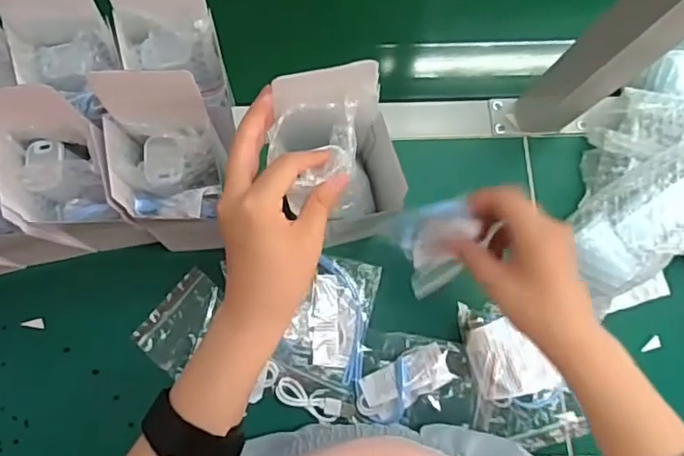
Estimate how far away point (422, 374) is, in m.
0.513
